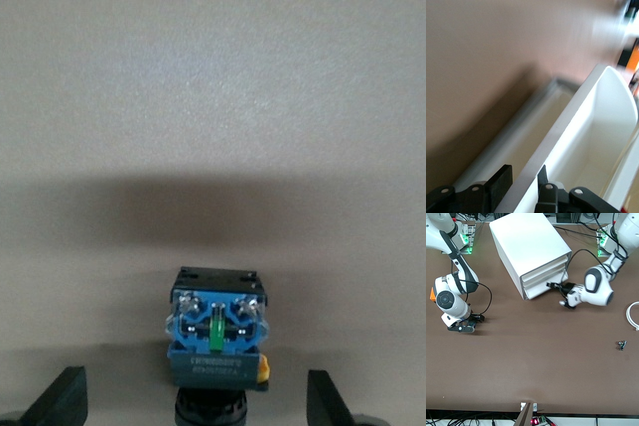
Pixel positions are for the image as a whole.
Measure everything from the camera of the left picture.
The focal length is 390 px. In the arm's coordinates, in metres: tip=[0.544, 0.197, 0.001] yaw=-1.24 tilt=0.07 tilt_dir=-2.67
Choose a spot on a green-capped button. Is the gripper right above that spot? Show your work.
Green-capped button: at (216, 343)
Going straight down, the gripper lands at: (200, 380)
Offset right in the image ≈ 0.007 m
Offset up in the image ≈ 0.026 m
Image right, in the arm's axes = (cos(yaw), sin(yaw)) = (cos(-1.24), sin(-1.24)) = (0.325, -0.946)
Image up, in the arm's axes = (-sin(yaw), cos(yaw)) = (0.946, 0.325)
Move = offset right * image right + offset up * image up = 0.007 * (0.325, -0.946) + 0.026 * (0.946, 0.325) = (0.027, 0.002) m
New position = tip + move = (0.544, 0.197) + (0.027, 0.002) = (0.571, 0.199) m
Length of the move = sqrt(0.027^2 + 0.002^2) = 0.027 m
Lined up (within 0.02 m)? 0.027 >= 0.02, so no
